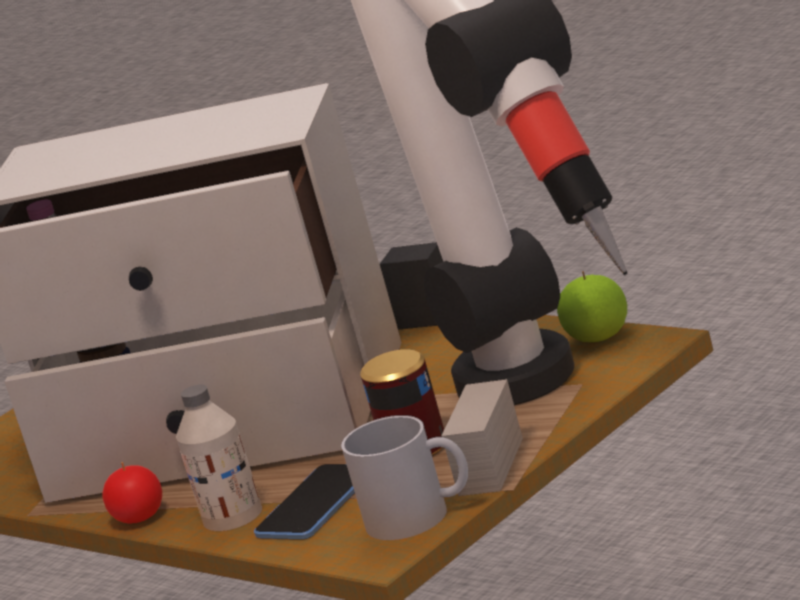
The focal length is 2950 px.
Give the depth of the bottle at column 216, row 463 relative to the camera. [cm] Digits only.
323
At what distance from the camera does the phone at column 309, row 504 appear? [cm] Digits only.
325
The phone at column 309, row 504 from the bottle at column 216, row 463, distance? [cm] Digits only.
11
If I'm looking through this camera, how far away is the point at column 128, row 499? [cm] Digits only.
330
